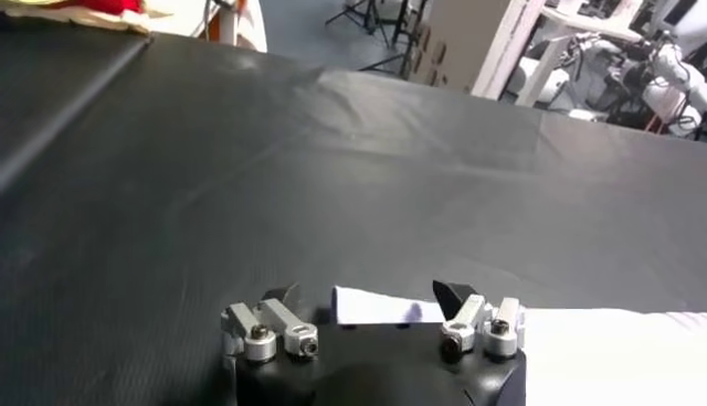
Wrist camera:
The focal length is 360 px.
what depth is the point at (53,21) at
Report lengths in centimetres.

42

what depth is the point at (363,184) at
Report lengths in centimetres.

33

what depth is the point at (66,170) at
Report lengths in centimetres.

27

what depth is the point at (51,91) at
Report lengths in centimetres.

33

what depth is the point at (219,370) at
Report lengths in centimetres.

20

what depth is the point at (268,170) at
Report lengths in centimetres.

32

